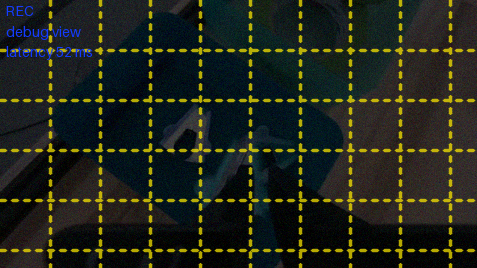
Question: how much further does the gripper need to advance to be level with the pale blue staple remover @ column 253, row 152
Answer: ~2.1 inches.

